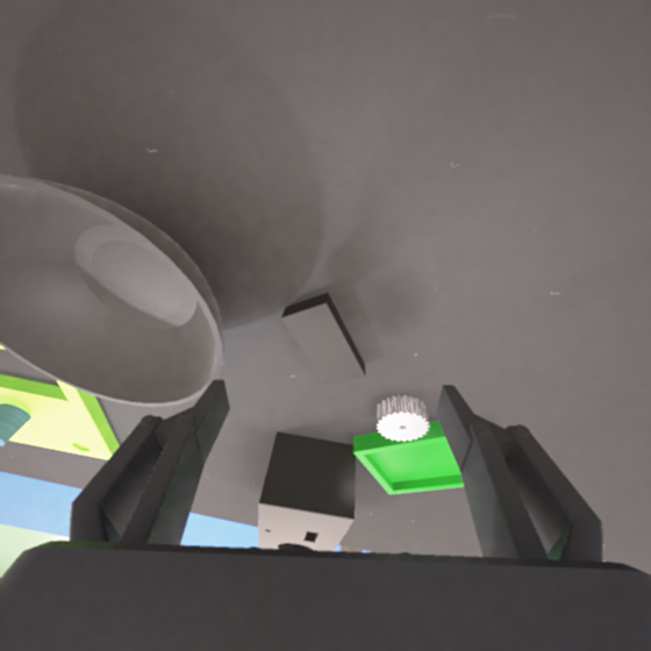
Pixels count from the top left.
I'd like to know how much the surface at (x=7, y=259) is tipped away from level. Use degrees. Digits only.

55

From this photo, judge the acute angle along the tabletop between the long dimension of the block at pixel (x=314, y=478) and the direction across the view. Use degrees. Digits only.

81

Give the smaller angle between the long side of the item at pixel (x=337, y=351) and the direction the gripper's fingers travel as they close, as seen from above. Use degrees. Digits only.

65

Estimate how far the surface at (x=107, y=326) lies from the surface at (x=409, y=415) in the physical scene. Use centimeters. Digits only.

20

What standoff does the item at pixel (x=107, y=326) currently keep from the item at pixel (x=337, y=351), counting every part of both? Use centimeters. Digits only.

3

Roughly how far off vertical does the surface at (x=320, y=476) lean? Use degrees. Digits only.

0

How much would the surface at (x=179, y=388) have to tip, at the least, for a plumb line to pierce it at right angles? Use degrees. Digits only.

70

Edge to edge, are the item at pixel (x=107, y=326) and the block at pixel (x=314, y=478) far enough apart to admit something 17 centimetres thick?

Nope.

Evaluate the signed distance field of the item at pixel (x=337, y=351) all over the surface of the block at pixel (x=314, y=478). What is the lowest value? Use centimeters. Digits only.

9

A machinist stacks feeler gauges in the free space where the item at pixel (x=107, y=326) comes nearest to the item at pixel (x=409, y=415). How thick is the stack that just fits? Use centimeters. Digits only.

12

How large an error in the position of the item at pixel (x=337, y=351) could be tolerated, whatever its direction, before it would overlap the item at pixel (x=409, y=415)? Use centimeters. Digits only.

4

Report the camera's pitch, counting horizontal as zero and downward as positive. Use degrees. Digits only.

51

